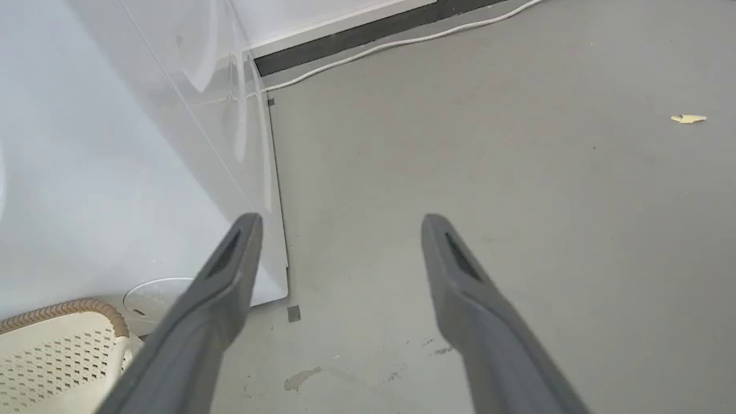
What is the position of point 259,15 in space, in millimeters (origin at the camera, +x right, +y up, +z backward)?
(-208, 367, -730)

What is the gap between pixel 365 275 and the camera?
52.3 cm

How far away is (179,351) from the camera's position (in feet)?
0.217

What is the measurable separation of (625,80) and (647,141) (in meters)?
0.132

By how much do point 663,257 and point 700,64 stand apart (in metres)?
0.379

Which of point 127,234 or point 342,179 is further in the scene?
point 342,179

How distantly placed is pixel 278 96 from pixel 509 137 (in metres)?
0.447

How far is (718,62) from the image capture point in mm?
649

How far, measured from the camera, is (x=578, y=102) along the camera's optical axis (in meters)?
0.643

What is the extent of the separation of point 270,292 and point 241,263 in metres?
0.394

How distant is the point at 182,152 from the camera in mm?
273

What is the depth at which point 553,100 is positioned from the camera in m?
0.653

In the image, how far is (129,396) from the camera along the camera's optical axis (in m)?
0.058

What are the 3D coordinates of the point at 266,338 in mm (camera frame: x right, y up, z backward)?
(-129, -166, -488)

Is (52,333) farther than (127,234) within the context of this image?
Yes

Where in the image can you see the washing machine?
(60,117)

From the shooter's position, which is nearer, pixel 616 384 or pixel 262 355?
pixel 616 384

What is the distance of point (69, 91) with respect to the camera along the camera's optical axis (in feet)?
0.701
